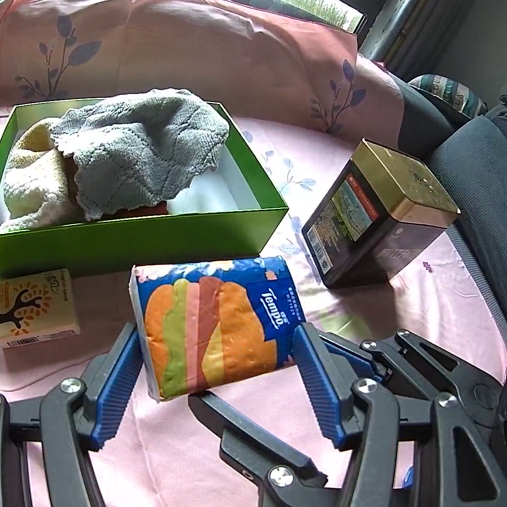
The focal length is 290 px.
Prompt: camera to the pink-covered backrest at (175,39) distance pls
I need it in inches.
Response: ~16.4 inches

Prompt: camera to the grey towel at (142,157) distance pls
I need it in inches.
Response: ~8.2 inches

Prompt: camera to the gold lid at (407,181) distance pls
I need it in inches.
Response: ~9.1 inches

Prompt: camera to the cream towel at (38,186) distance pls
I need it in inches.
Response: ~6.7 inches

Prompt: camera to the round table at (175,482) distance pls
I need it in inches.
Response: ~6.2 inches

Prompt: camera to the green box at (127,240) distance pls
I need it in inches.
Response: ~8.6 inches

